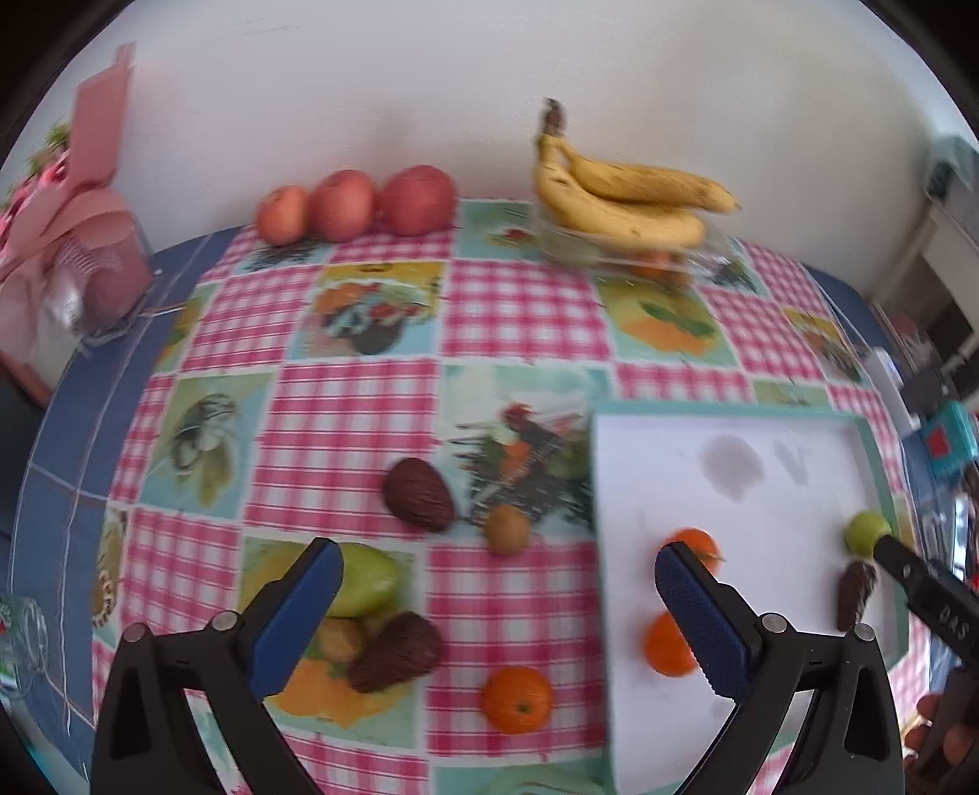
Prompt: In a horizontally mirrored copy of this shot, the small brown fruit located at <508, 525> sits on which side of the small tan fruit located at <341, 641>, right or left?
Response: left

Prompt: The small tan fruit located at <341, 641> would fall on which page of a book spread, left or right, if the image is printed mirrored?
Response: right

